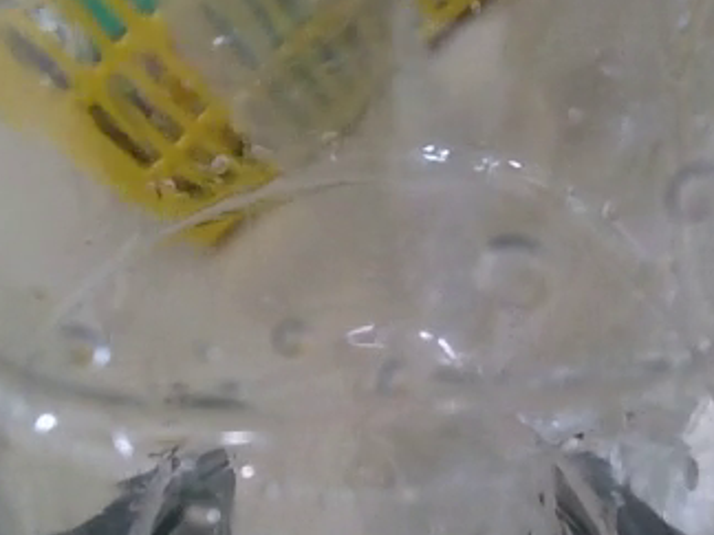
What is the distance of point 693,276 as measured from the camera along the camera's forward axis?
1.048ft

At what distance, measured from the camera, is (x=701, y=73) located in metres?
0.35

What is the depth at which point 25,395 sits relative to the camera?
40.8 cm

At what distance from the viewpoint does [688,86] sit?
35.1cm

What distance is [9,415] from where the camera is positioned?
0.40 m

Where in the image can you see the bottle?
(428, 461)

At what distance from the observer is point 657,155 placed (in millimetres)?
352

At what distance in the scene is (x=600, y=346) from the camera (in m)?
0.32
